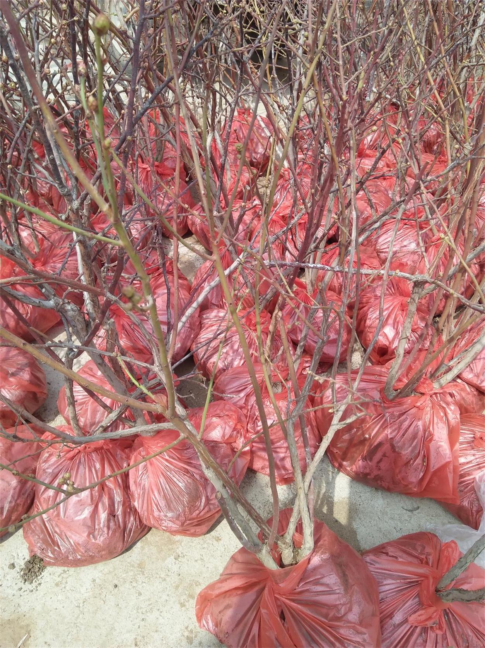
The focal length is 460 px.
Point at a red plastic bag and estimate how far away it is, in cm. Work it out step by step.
Location: (396, 437)
Edge pixels: (317, 395), (458, 469)
Size in the image = sqrt((458 - 317)^2 + (469 - 395)^2) = 159 px
True size ≈ 31.0 cm
Depth = focal length * true size / size in the image = 460 * 31.0 / 159 = 89.7 cm
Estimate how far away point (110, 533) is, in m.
0.839
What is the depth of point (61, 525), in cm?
83.0
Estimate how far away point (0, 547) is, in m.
0.895
